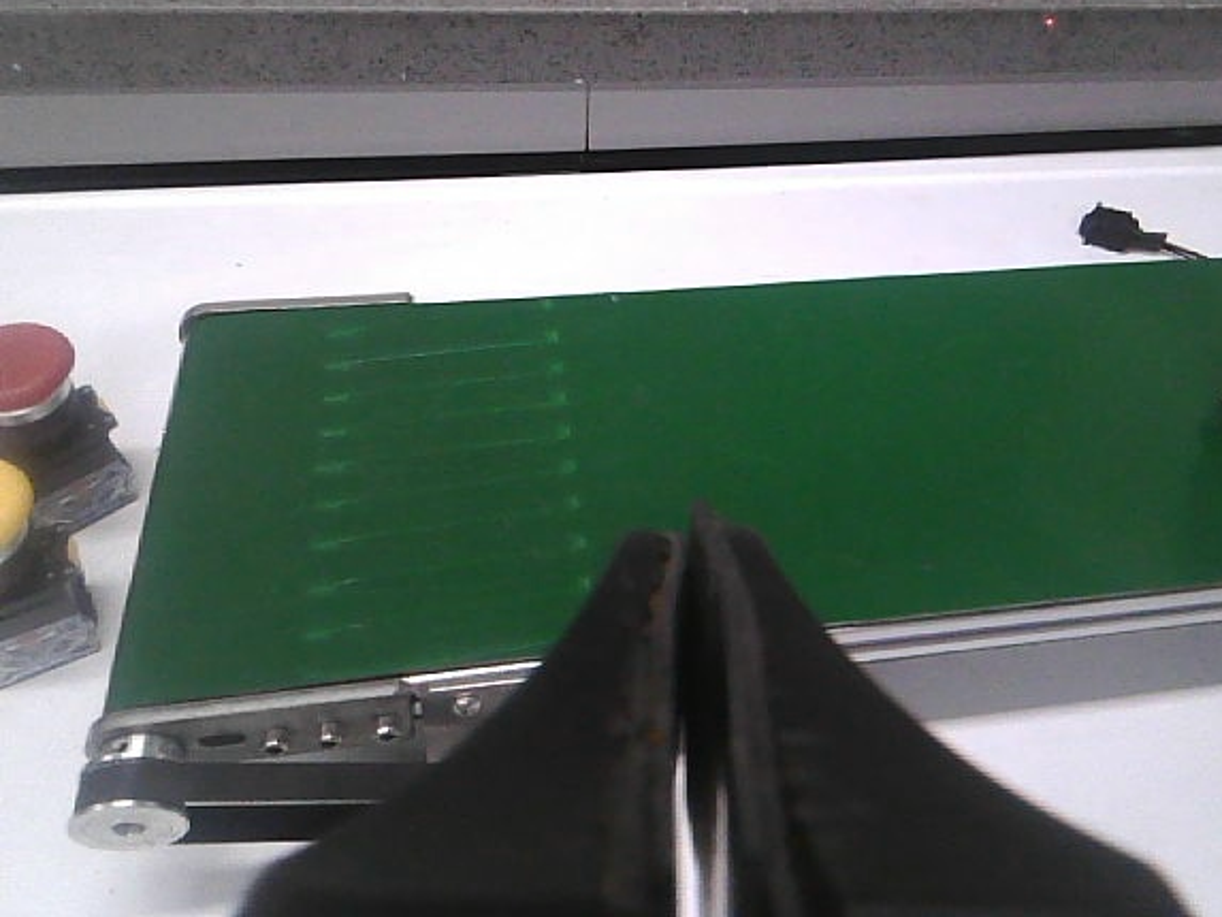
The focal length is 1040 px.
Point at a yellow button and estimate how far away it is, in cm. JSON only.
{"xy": [15, 491], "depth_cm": 31.1}
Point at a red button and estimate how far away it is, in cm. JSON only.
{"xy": [35, 352], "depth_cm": 34.8}
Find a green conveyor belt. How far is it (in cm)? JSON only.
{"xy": [399, 489], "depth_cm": 32.8}
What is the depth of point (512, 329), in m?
0.380
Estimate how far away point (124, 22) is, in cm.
46.0
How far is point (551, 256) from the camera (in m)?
0.511
